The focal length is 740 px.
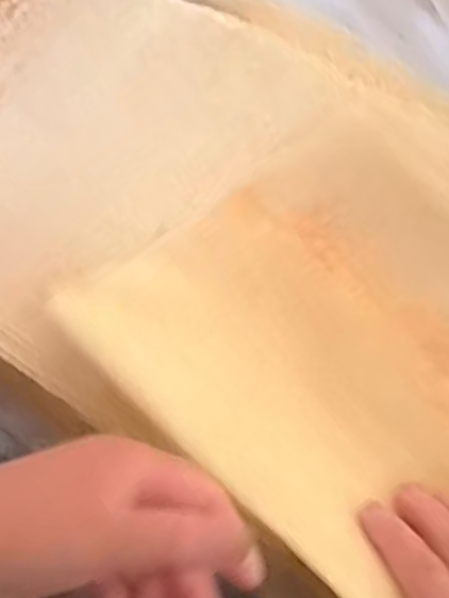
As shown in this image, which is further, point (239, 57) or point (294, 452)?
point (239, 57)

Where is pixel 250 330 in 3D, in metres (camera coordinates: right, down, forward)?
(0.015, 0.019, 0.414)

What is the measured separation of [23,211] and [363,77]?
9.30 inches

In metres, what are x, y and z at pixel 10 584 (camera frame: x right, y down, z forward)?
(-0.083, 0.111, 0.280)

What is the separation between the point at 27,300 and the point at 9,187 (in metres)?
0.096

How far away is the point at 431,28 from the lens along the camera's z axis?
624mm

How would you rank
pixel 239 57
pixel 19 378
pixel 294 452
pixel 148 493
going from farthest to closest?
pixel 19 378 > pixel 239 57 > pixel 294 452 > pixel 148 493

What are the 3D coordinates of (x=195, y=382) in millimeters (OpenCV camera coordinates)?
(-15, 45, 390)

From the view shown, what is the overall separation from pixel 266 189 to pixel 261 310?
8.3 centimetres

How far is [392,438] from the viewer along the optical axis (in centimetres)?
38.6

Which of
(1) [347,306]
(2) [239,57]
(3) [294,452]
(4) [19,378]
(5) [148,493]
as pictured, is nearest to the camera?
(5) [148,493]

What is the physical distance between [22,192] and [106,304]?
13.0 cm

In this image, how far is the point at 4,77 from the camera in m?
0.552

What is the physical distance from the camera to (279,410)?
0.389 metres

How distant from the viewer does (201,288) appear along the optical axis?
429 mm

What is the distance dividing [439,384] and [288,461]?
0.322ft

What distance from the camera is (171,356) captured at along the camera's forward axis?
39.5cm

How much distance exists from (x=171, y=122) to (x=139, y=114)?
0.076ft

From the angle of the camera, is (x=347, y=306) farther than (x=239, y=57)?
No

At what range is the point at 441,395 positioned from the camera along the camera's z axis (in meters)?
0.398

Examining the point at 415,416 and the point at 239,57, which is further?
the point at 239,57

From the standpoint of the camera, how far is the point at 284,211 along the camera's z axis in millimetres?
453

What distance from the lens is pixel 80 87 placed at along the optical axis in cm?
52.8
